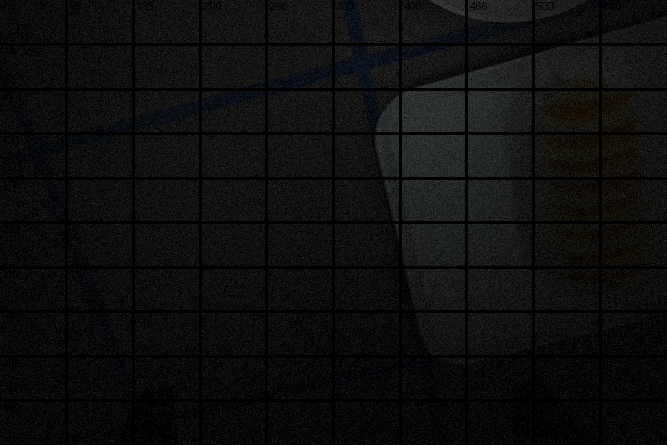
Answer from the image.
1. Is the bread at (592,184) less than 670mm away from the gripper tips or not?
Yes
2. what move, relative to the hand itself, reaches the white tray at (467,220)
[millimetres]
Right: 111mm, up: 11mm, forward: 256mm
